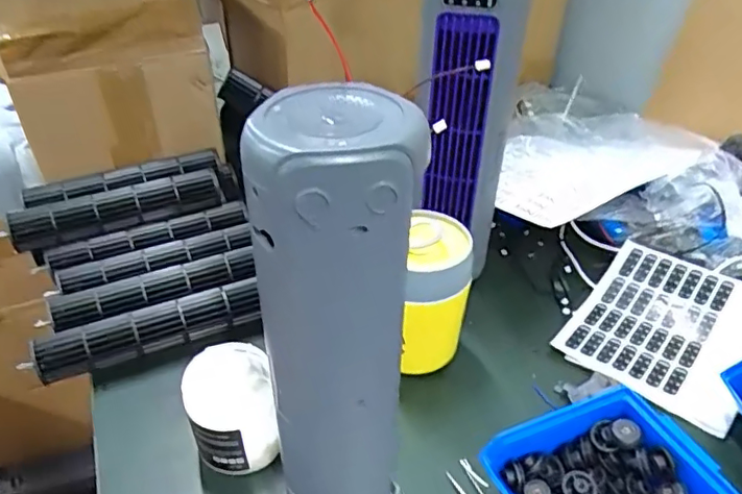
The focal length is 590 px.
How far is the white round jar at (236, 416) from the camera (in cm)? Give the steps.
Edges: (230, 342), (230, 475)
Actual size ≈ 11.0 cm
Size in pixels = 475 - 342 = 133 px
Distance = focal length × actual size / size in pixels = 590 × 11.0 / 133 = 48.8 cm
